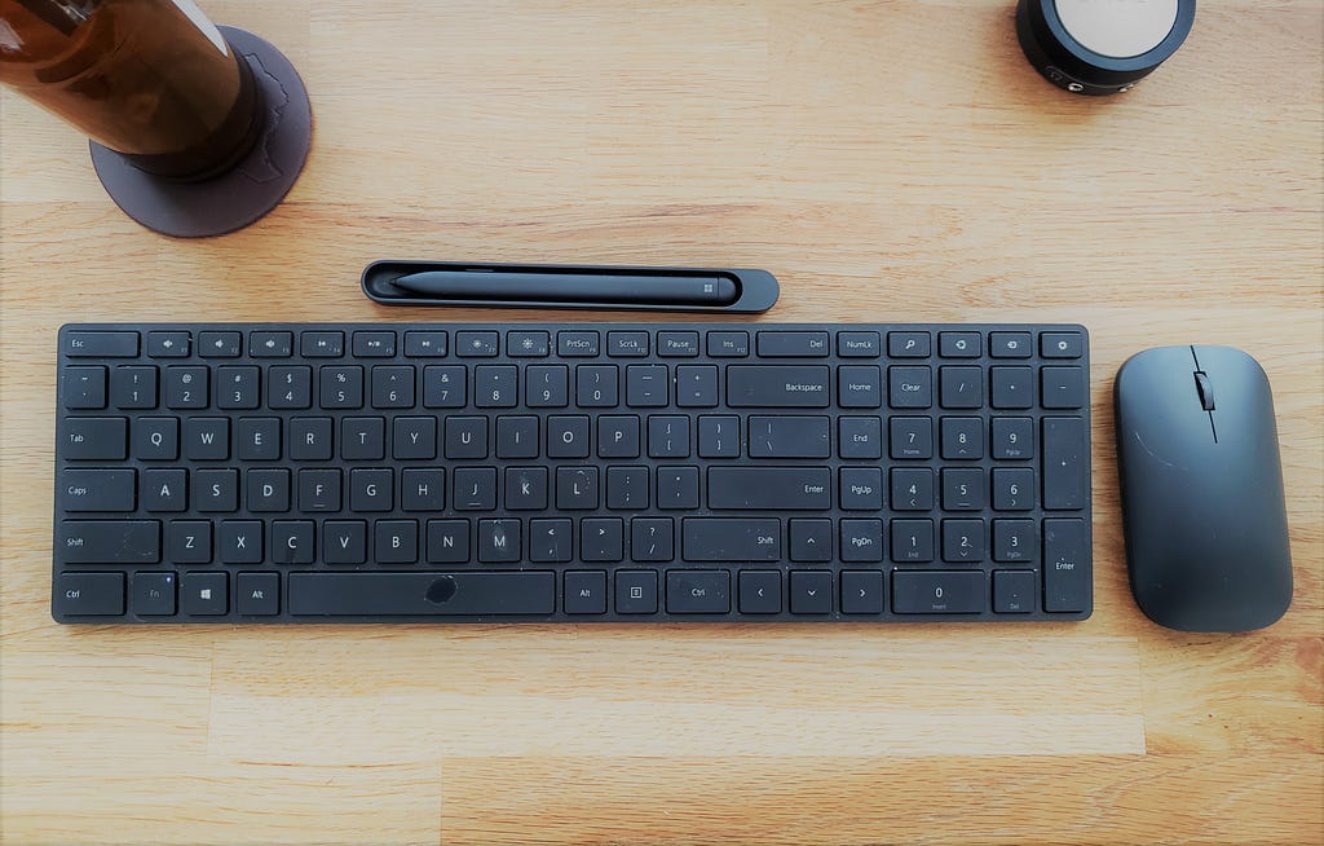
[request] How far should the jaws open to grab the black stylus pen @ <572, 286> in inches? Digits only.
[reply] 0.4
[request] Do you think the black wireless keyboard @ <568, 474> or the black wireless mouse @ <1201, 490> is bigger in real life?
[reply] black wireless keyboard
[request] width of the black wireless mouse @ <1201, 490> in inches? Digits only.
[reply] 2.3
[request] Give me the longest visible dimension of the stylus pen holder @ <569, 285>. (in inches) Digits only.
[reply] 6.2
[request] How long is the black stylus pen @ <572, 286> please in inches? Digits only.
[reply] 5.2
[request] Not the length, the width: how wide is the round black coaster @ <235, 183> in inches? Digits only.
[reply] 3.1
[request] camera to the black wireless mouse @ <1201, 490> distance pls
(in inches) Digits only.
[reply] 15.3
